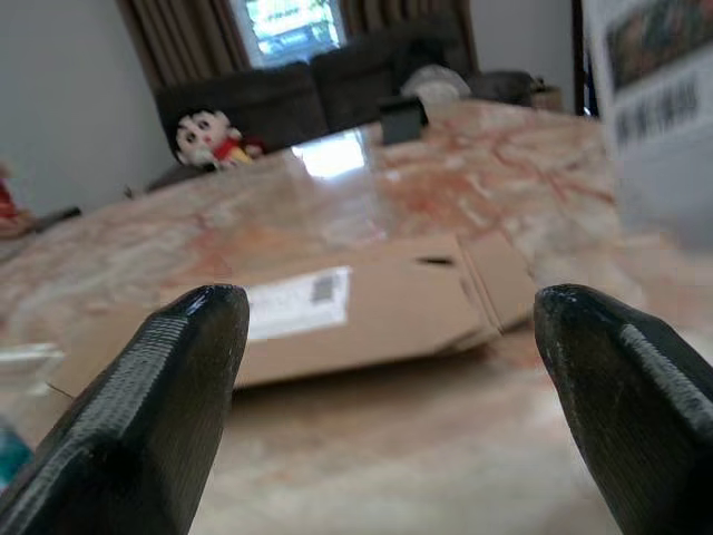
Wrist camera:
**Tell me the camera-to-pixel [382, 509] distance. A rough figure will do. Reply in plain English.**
It's about 19 centimetres away.

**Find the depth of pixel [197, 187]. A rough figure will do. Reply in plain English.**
Looks like 85 centimetres.

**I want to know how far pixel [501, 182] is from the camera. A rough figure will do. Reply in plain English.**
47 centimetres, roughly.

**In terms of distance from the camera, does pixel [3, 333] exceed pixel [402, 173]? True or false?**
False.

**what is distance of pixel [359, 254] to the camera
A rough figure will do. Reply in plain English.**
Approximately 39 centimetres.

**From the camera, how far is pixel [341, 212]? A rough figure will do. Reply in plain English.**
Estimated at 52 centimetres.

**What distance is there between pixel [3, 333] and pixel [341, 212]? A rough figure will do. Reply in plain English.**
Somewhere around 38 centimetres.

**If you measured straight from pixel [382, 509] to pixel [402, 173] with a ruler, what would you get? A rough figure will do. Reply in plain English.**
47 centimetres

